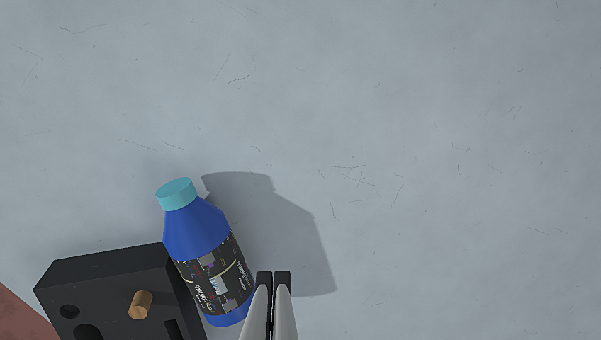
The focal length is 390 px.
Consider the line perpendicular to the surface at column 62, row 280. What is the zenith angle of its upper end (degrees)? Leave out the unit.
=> 90
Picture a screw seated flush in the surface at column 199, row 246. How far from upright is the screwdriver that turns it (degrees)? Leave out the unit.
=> 15
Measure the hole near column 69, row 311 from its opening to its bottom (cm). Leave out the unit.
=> 0.8
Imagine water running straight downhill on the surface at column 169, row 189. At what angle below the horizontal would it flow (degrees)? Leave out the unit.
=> 90
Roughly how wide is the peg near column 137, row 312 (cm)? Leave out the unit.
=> 1.5
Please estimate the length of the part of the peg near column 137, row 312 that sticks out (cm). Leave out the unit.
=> 1.9
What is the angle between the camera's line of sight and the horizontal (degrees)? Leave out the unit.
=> 64
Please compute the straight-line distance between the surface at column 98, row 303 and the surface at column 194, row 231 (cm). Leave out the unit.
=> 11.9
